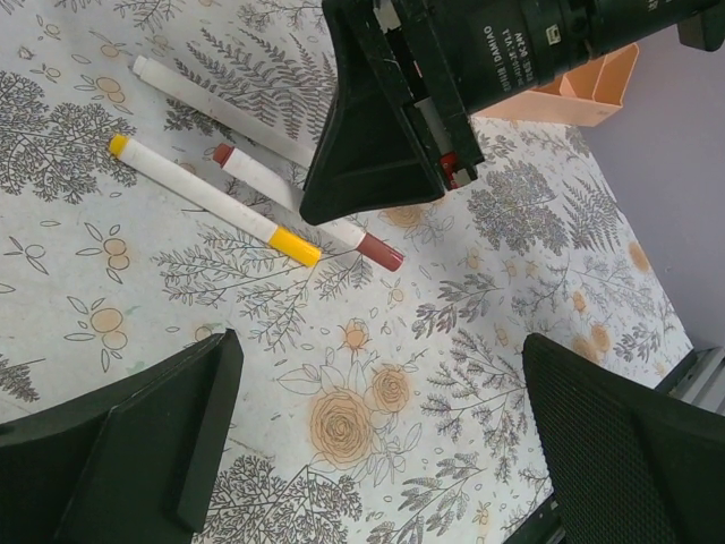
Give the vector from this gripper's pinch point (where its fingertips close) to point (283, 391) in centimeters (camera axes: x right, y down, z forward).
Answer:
(-4.6, 4.2, 10.6)

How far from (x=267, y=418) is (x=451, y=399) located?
0.420 feet

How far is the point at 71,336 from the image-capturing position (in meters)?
0.212

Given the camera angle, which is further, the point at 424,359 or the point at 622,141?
the point at 622,141

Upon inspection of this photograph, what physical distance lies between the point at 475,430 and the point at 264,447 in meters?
0.147

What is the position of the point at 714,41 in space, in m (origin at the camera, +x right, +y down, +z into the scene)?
(0.143, -0.094, 0.190)

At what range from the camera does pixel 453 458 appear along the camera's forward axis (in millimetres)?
298

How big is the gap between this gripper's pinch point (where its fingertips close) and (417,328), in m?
0.179

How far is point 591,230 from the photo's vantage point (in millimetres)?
524

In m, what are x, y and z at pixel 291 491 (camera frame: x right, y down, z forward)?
(-0.034, 0.107, 0.237)

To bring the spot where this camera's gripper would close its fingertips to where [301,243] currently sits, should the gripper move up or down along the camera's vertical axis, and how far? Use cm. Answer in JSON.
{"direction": "up", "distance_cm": 3.7}

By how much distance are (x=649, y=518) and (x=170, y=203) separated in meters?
0.250

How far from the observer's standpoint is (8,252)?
21.2cm

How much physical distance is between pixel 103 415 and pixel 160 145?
0.220 meters

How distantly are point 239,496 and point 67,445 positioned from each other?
171 millimetres

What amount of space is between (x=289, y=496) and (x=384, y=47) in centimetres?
20.5

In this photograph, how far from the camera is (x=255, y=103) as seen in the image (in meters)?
0.323

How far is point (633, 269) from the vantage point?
1.790ft

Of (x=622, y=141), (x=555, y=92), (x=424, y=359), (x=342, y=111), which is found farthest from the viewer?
(x=622, y=141)

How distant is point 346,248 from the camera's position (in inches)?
12.47

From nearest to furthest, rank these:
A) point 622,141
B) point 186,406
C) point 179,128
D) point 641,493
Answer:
point 641,493 → point 186,406 → point 179,128 → point 622,141

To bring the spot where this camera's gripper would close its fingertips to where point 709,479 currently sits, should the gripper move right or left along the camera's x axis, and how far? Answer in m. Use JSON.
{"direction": "right", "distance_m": 0.040}

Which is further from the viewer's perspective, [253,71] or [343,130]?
[253,71]

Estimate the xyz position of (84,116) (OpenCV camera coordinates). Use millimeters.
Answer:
(-141, -79, 254)

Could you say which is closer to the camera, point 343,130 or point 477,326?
point 343,130

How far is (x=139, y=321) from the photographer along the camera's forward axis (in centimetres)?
23.0

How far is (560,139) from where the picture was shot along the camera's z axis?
1.858ft
